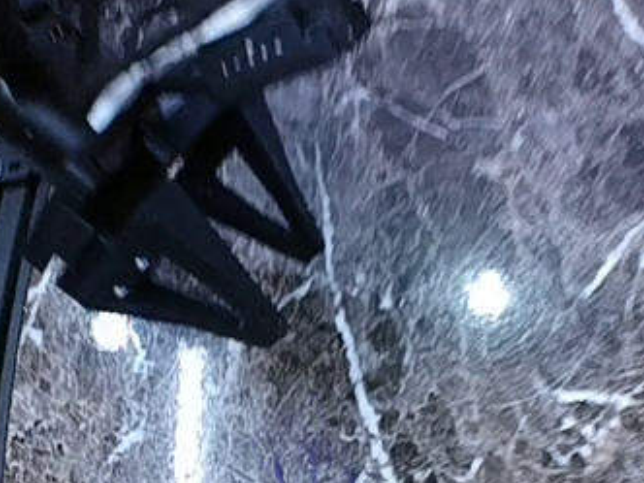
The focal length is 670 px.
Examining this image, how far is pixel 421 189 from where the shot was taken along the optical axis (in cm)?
36.2

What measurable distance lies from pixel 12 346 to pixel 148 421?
10.7 cm

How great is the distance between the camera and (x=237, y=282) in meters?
0.24

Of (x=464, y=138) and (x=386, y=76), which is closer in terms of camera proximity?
(x=464, y=138)

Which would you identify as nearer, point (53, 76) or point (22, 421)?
point (53, 76)

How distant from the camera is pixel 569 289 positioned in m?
0.32

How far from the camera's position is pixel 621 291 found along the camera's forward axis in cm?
31.4

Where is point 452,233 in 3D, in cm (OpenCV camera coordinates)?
(6.9, -0.4, 34.7)

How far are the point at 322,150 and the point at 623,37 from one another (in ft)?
0.69

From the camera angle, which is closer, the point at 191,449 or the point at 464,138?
the point at 191,449

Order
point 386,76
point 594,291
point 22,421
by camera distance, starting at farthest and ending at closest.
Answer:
point 386,76 > point 22,421 > point 594,291

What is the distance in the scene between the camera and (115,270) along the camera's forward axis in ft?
0.77

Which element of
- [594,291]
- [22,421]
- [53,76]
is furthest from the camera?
[22,421]

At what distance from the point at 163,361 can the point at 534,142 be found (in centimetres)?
23.8

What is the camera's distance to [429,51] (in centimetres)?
40.9

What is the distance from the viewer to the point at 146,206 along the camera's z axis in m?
0.22

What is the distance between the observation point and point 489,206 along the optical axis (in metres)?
0.35

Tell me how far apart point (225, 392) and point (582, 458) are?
0.18 meters

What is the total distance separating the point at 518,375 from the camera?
305 mm

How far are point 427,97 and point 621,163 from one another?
121 mm

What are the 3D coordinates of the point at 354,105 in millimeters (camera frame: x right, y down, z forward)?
(19, -82, 398)

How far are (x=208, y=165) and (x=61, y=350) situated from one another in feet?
0.51

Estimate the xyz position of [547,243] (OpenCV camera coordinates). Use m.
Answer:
(0.118, 0.000, 0.334)
